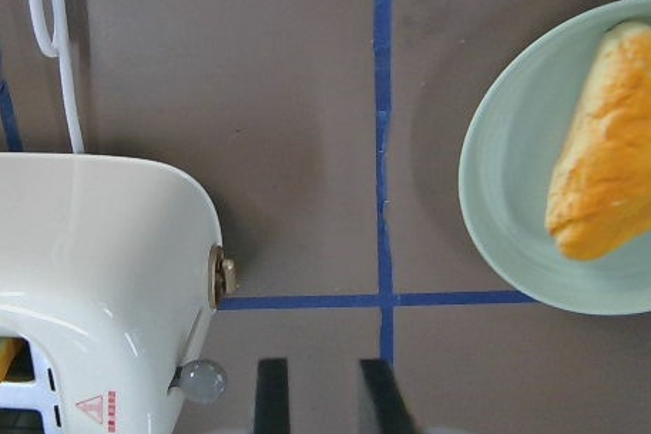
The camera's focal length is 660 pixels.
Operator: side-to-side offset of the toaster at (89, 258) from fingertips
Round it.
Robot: 10 centimetres to the left.
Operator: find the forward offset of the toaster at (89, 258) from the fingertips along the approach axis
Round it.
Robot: Approximately 16 centimetres.
